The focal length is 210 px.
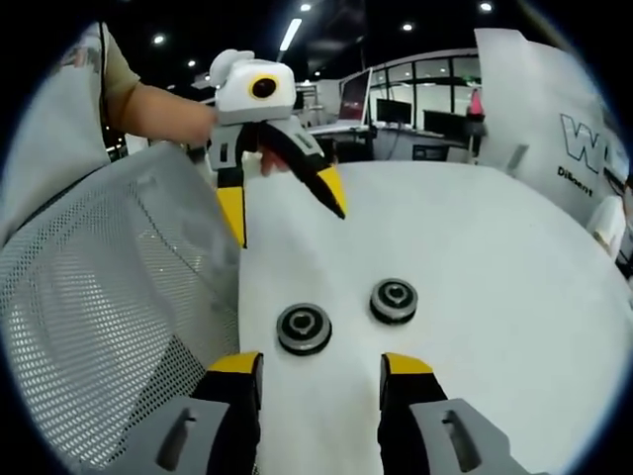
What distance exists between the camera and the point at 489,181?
1.760ft

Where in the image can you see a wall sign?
(584, 135)

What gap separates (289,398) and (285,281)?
122 millimetres

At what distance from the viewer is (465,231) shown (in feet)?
0.920

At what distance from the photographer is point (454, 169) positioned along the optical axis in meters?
0.614

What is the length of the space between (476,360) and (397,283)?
107 millimetres

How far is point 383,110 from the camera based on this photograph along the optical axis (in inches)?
78.93

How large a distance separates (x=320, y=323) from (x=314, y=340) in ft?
0.052

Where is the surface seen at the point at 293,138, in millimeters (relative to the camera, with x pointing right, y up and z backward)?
(-25, 110, -181)

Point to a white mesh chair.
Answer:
(99,298)

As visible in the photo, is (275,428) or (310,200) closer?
(275,428)

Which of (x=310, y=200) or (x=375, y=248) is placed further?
(x=310, y=200)

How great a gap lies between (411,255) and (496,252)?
152 mm

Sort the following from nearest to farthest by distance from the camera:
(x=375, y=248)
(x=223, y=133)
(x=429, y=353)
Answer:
(x=429, y=353)
(x=223, y=133)
(x=375, y=248)

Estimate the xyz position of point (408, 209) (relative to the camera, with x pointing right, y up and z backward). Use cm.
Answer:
(15.8, 7.4, -34.0)

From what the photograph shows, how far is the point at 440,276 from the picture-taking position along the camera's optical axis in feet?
0.681

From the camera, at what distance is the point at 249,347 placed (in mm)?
155

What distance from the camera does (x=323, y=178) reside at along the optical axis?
0.582ft

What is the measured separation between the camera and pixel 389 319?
6.27 inches
